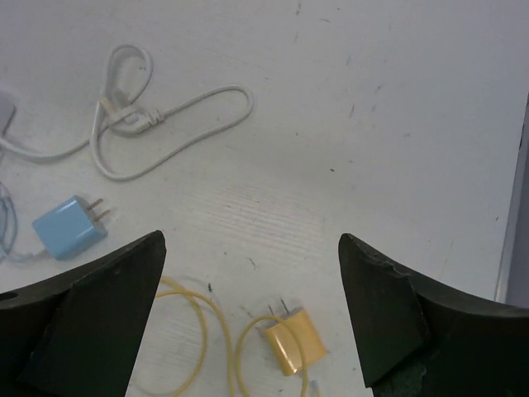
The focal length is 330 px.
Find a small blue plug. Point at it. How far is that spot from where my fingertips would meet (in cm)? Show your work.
Where the fingertips would meet: at (250, 239), depth ~ 14.9 cm
Small blue plug: at (70, 227), depth ~ 27.6 cm
Ahead = object depth - fingertip depth = 27.6 - 14.9 = 12.7 cm
Right of the fingertips ~ -16.0 cm
Down from the fingertips ~ 0.4 cm
Straight-line distance = sqrt(ahead**2 + right**2 + down**2) = sqrt(12.7**2 + (-16.0)**2 + 0.4**2) = 20.4 cm
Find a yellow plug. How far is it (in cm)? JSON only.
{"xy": [279, 338], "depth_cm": 27.4}
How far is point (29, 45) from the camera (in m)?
0.33
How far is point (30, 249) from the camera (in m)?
0.30
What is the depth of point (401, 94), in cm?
35.2
